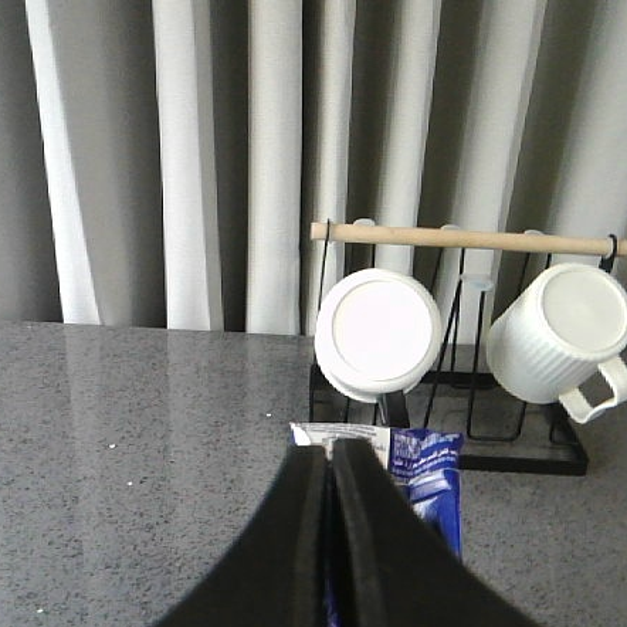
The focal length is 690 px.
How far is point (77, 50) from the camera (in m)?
0.609
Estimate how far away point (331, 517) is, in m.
0.098
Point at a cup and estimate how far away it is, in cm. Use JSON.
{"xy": [566, 329], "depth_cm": 48.1}
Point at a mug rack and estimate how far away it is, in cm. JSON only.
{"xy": [561, 454], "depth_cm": 57.4}
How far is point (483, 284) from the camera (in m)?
0.489
